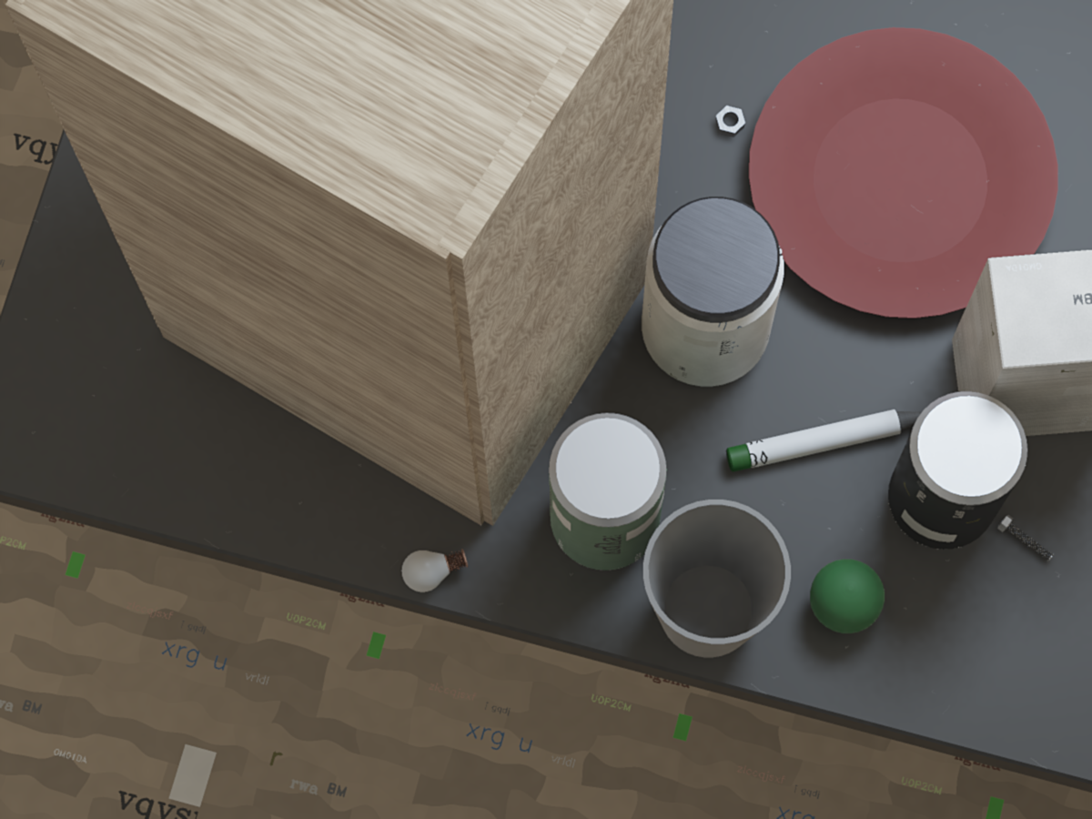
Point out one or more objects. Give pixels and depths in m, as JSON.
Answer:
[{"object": "nut", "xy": [733, 114], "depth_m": 1.753}, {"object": "can", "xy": [956, 470], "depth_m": 1.569}]

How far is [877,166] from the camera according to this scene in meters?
1.744

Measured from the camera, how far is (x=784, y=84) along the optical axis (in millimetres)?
1742

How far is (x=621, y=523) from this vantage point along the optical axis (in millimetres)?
1566

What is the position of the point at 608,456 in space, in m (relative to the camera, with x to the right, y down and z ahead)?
(0.035, 0.026, 1.573)

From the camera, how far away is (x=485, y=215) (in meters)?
1.211

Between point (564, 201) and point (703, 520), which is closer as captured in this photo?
point (564, 201)

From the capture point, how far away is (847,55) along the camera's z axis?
1750mm

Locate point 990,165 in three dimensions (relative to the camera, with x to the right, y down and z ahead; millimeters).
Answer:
(277, -152, 1742)

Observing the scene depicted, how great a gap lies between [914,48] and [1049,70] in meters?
0.089

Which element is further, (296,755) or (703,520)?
(296,755)

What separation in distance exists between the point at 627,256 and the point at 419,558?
0.221 metres

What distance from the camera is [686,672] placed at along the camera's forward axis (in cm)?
166.3

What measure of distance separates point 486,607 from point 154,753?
0.726 metres

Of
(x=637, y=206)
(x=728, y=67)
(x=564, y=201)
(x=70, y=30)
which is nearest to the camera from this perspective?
(x=70, y=30)

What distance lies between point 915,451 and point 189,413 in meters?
0.447

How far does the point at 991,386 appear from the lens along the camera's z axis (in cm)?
159.1

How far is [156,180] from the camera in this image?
1.374m
